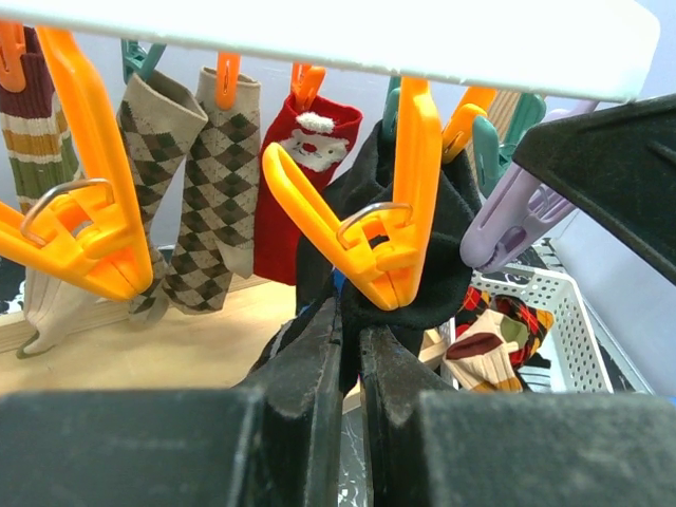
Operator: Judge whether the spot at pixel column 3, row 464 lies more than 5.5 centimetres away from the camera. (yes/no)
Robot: no
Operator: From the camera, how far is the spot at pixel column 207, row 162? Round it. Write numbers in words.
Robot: thirty-seven centimetres
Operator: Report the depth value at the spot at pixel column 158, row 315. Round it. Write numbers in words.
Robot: fifty-eight centimetres
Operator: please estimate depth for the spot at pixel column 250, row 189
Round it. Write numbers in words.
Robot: thirty-nine centimetres
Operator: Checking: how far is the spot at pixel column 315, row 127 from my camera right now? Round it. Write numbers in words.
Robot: thirty-two centimetres
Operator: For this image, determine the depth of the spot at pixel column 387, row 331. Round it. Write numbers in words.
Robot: eleven centimetres
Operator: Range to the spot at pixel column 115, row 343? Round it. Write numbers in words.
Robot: fifty-six centimetres
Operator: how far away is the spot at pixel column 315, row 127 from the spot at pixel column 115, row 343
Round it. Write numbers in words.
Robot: forty centimetres
